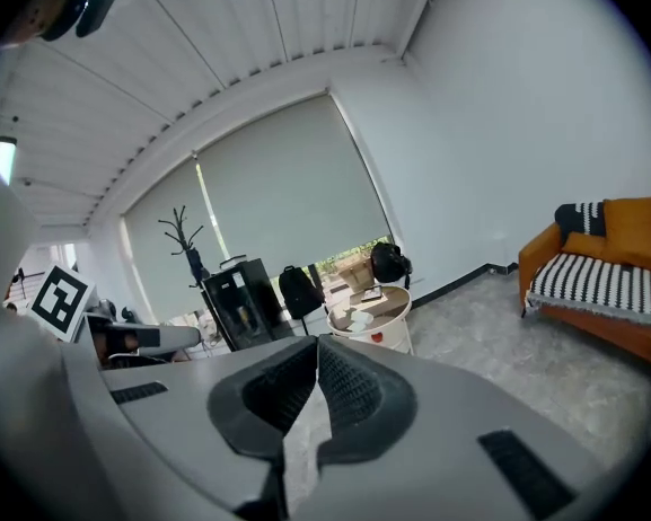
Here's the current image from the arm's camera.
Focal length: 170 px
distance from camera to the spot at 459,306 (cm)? The camera is separated from the spot at 459,306 by 144.5 cm.
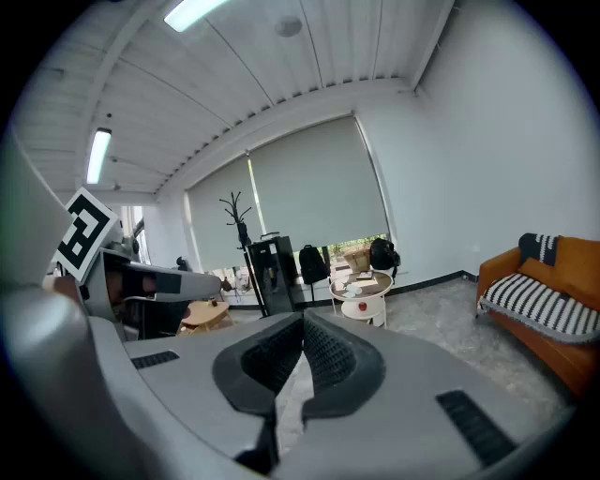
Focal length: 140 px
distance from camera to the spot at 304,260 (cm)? The camera is separated from the spot at 304,260 by 200.7 cm.
